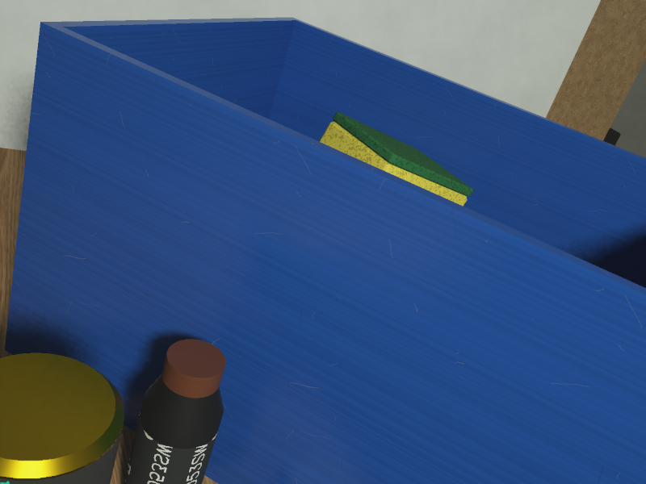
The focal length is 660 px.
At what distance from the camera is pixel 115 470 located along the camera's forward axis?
385 millimetres

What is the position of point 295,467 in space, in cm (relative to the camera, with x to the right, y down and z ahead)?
(-1.6, 12.6, 37.0)

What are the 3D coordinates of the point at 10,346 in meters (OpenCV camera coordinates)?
(-0.207, 0.069, 0.439)

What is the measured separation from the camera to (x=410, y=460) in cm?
33.7

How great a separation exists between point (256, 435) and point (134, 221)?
13.8cm

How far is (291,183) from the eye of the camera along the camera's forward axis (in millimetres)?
316

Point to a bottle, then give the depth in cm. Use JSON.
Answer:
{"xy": [179, 417], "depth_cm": 32.9}

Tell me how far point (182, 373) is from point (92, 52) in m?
0.170

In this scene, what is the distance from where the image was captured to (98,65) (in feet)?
1.118

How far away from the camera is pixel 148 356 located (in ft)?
1.280

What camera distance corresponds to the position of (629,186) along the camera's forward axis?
529 millimetres

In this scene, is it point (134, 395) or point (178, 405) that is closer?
point (178, 405)

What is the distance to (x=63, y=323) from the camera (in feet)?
1.350

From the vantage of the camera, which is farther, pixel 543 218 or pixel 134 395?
pixel 543 218

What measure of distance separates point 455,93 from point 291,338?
30.7cm

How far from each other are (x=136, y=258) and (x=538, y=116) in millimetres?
346

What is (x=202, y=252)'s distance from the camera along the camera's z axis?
351 mm

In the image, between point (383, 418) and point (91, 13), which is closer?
point (383, 418)
